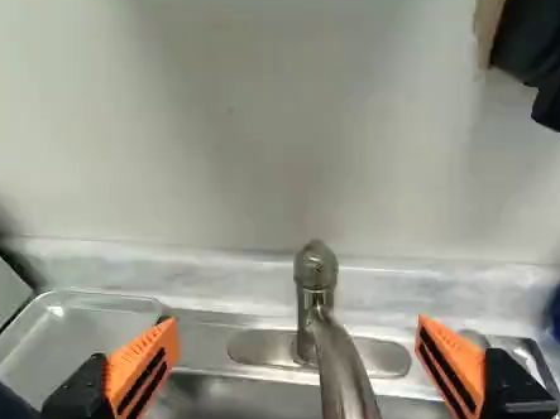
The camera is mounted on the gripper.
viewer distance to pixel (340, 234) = 41.9cm
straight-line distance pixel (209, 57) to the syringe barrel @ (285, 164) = not found
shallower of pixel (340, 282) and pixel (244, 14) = pixel (244, 14)
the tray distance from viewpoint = 48.5cm
